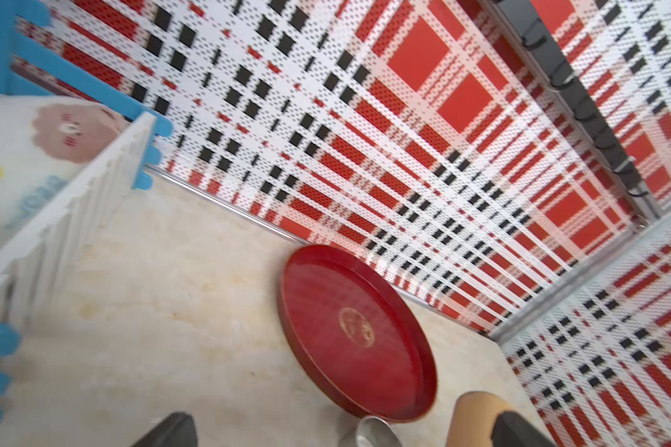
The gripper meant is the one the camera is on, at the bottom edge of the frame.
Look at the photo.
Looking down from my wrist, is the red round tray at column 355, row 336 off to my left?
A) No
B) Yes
A
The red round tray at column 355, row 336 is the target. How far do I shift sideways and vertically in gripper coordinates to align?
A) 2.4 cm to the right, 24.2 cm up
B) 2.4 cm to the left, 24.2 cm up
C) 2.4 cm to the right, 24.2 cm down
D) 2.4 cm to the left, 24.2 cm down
C
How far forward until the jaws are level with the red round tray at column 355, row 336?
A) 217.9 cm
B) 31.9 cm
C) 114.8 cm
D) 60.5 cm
B
